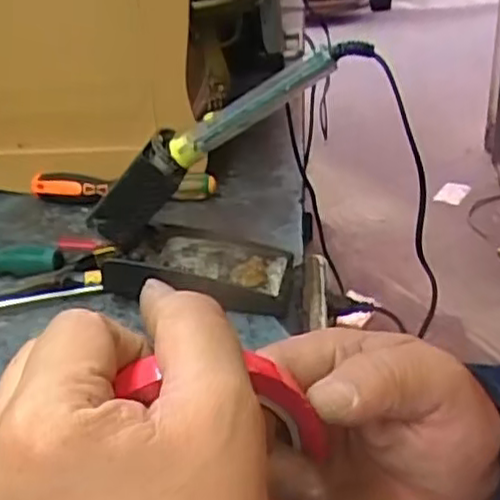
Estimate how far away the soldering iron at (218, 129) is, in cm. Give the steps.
Edges: (98, 233), (320, 47)
Physical span parallel to the image plane ≈ 23.3 cm
Apparent span = √((320 - 98)² + (233 - 47)²) = 290 px
Focal length ≈ 700 px
Depth = focal length × physical span / apparent span = 700 × 23.3 / 290 = 56.2 cm
